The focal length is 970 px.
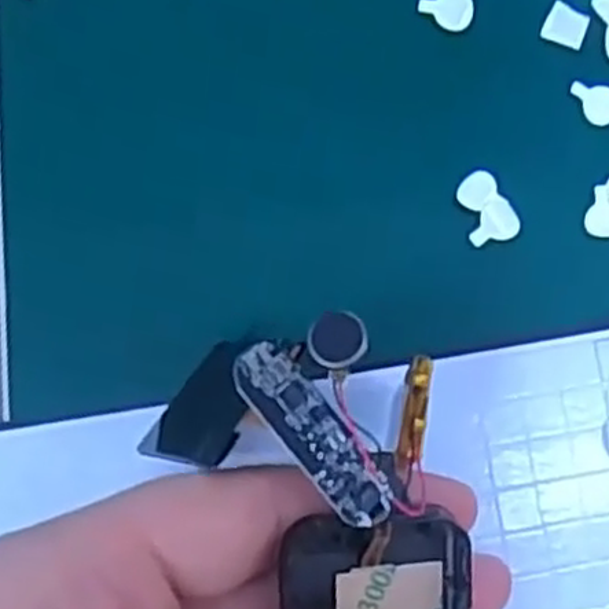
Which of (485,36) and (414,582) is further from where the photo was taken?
(485,36)

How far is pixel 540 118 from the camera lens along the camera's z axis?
8.31 inches

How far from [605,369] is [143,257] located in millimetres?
100

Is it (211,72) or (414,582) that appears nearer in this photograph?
(414,582)

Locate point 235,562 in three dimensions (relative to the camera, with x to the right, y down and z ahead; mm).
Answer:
(-11, 42, 158)

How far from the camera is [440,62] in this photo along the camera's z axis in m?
0.214

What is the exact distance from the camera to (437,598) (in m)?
0.169

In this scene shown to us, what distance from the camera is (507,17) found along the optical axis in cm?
21.5

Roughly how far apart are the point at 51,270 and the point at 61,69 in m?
0.043

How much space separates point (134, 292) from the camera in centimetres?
20.8

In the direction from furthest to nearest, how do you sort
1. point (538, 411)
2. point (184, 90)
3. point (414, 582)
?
point (184, 90)
point (538, 411)
point (414, 582)

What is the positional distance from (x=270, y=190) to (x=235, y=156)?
0.011 m

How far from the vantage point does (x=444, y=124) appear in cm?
21.1

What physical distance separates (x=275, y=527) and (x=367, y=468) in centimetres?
1.9

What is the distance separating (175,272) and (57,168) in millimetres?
33

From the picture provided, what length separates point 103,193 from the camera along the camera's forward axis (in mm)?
211

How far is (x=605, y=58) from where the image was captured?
0.214 meters

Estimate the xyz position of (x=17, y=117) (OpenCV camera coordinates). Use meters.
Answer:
(-0.060, -0.039, 0.211)

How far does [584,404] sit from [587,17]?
0.086 metres

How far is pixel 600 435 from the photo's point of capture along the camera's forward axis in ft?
0.641

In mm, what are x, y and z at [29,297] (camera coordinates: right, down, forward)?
(-56, -1, 205)

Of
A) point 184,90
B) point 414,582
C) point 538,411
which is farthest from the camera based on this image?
point 184,90
